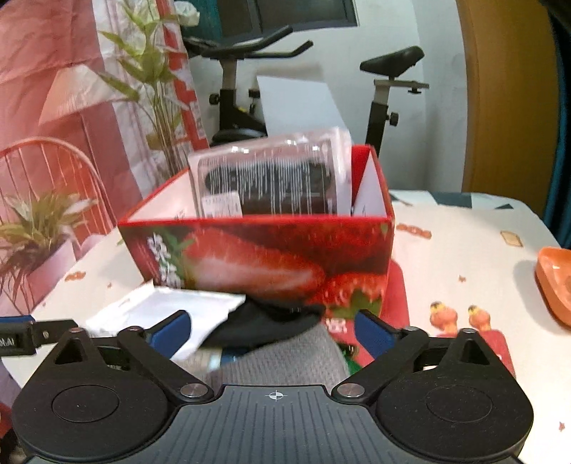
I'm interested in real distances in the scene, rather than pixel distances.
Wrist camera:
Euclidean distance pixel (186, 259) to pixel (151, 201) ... 125mm
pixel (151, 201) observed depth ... 343mm
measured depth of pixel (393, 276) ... 317mm
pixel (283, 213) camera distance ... 392mm
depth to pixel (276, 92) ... 897mm
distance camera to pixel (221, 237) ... 250mm
